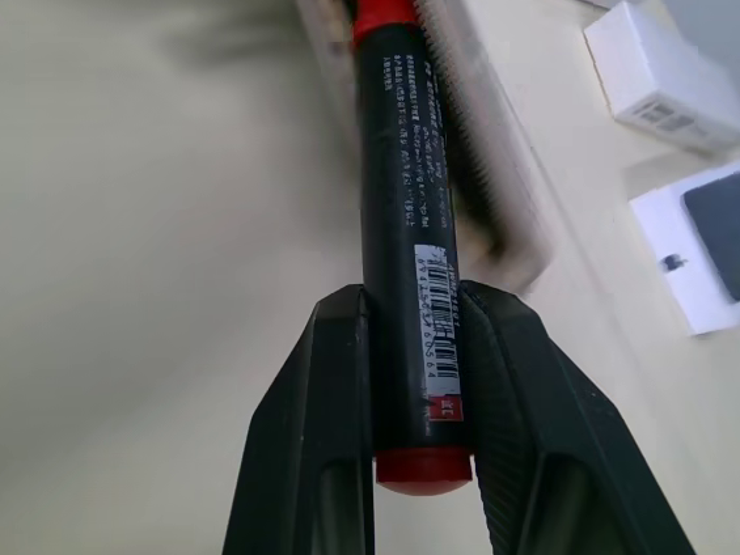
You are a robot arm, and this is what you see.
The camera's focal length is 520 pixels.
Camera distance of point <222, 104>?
About 6.5in from the camera.
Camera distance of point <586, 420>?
About 2.4in from the camera.
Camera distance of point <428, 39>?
About 4.3in from the camera.
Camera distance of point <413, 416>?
About 3.1in from the camera.
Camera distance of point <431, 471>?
About 3.0in from the camera.
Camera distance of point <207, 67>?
About 6.6in from the camera.
